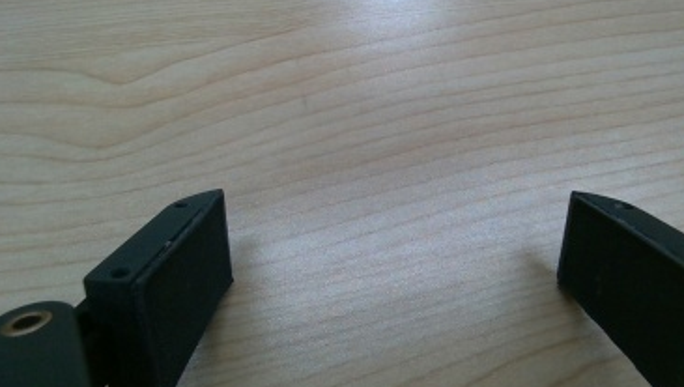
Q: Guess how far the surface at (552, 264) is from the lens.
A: 104 millimeters.
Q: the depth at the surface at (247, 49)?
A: 141 millimeters.
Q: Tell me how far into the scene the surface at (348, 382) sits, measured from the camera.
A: 93 millimeters.
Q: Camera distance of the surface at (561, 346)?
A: 95 millimeters.
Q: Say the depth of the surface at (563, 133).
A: 122 millimeters.
